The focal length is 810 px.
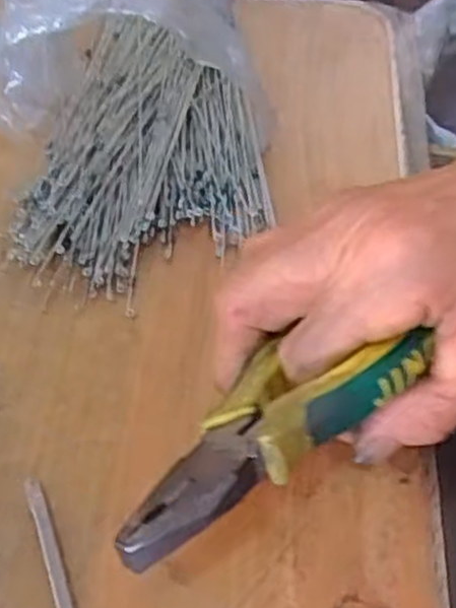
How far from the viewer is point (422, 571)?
0.840 feet

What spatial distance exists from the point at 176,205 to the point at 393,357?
0.450ft

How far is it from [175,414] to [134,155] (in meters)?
0.130

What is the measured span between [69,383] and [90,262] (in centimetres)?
5.2

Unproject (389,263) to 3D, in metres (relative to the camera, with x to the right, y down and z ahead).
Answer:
(0.045, -0.011, 0.233)

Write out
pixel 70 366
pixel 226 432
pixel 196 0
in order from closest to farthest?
pixel 226 432 < pixel 70 366 < pixel 196 0

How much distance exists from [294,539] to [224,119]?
7.85 inches

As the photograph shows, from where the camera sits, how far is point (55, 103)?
0.361m

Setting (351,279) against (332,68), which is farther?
(332,68)

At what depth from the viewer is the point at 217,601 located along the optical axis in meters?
0.247

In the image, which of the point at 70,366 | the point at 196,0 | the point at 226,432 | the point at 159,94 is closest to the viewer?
the point at 226,432

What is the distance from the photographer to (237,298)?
25.5 cm

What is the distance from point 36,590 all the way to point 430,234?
0.522 ft

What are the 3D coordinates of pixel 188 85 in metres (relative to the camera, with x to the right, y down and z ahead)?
(-0.019, -0.104, 0.386)

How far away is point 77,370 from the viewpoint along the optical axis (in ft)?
0.985

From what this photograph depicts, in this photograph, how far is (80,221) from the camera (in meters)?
0.331

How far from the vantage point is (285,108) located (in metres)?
0.392

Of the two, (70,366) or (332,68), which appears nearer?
(70,366)

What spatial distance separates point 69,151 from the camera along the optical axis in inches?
13.53

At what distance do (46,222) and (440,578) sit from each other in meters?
0.196

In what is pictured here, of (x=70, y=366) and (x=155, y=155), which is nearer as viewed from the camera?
(x=70, y=366)

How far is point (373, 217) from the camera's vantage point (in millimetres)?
240

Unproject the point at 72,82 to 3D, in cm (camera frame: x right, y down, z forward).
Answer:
(-7.3, -10.4, 37.8)
